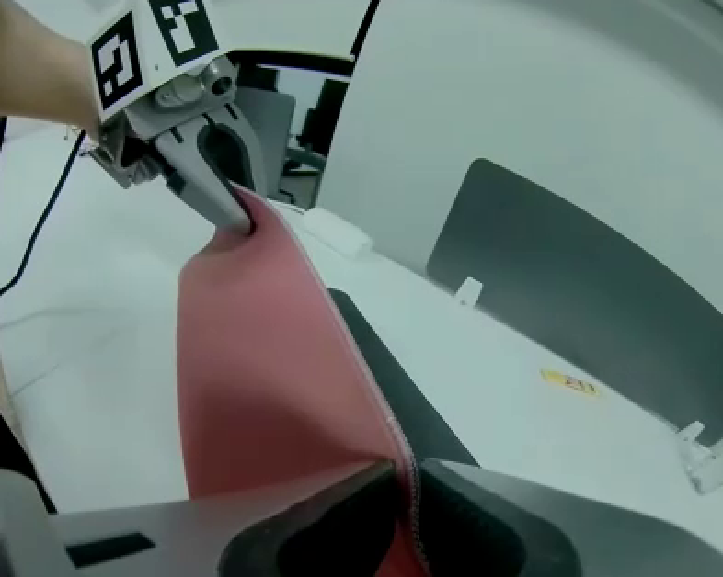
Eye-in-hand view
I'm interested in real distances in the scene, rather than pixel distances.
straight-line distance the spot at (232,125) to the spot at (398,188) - 629 mm
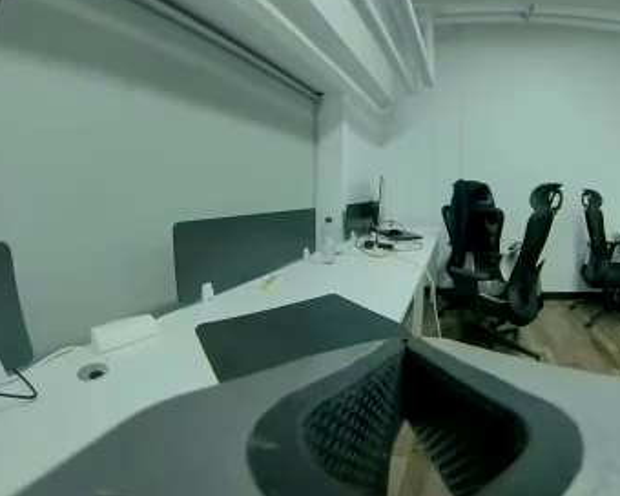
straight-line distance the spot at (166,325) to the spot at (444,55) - 3041 mm
